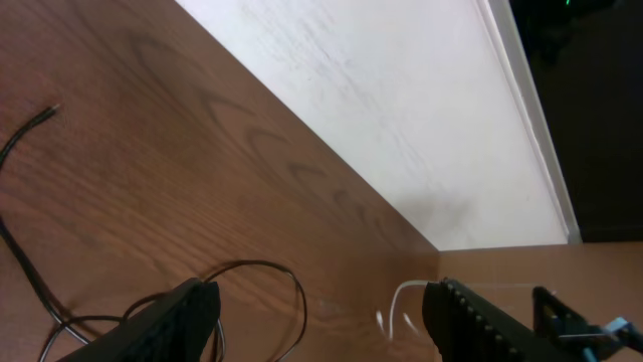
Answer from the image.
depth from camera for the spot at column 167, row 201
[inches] Approx. 16.4 inches.
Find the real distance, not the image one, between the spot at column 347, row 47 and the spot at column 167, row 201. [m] Approx. 0.334 meters.
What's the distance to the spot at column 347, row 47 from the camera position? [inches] Approx. 19.2 inches.
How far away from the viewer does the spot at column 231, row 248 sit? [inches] Approx. 18.8 inches.
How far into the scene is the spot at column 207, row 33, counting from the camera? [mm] Approx. 509 millimeters.
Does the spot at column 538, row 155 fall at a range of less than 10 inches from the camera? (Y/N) N.
